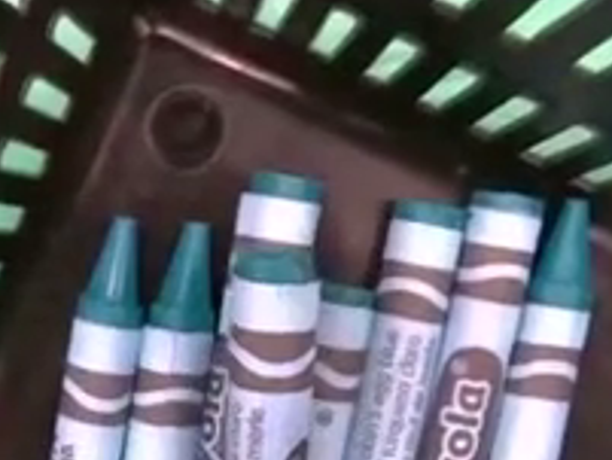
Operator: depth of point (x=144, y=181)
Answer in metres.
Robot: 0.121
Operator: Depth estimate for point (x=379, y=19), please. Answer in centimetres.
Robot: 10.4
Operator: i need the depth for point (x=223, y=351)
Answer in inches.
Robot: 4.5
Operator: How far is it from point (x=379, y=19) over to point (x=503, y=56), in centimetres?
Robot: 1.3
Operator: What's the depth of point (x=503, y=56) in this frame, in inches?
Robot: 4.0
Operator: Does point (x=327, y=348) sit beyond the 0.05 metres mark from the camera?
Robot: Yes
